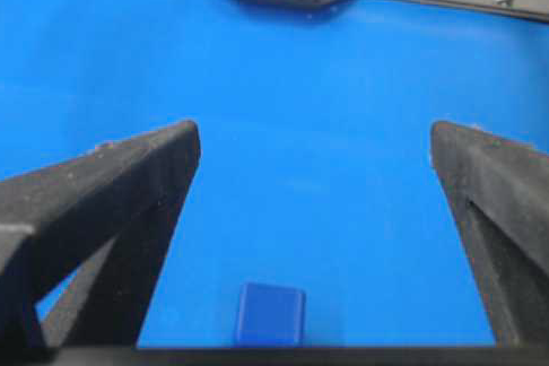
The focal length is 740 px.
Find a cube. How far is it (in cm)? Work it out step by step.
Pixel: (271, 313)
Edge pixels: (237, 313), (304, 319)
Apparent span = sqrt((304 - 237)^2 + (319 - 313)^2) = 67 px
Real span: about 3.8 cm
Depth = focal length * real span / apparent span = 740 * 3.8 / 67 = 42.0 cm
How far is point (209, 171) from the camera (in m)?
0.546
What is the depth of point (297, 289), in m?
0.436
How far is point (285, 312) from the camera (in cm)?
42.2
